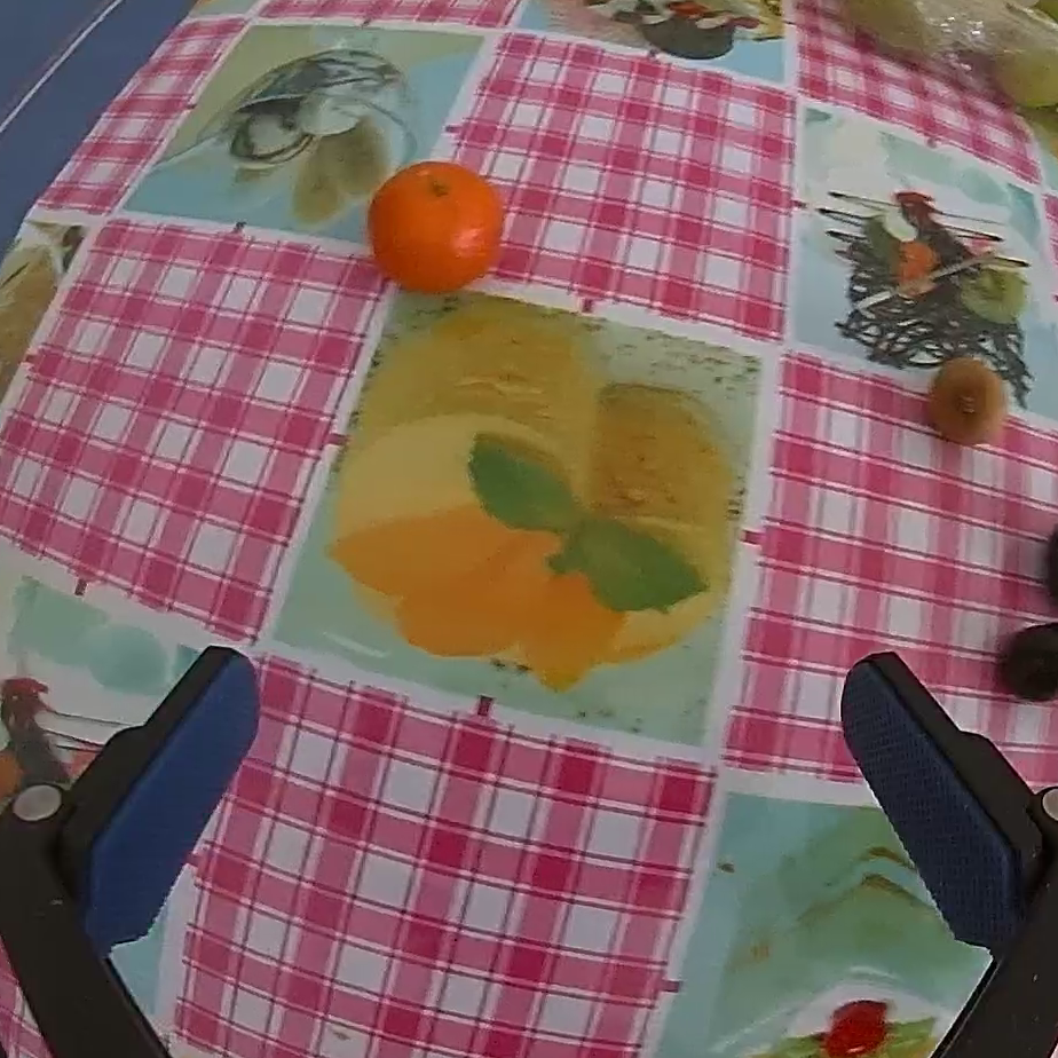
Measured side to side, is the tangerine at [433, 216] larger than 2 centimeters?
Yes.
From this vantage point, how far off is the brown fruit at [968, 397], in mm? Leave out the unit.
177
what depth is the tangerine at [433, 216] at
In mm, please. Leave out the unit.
180
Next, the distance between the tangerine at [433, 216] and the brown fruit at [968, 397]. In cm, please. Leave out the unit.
16.0
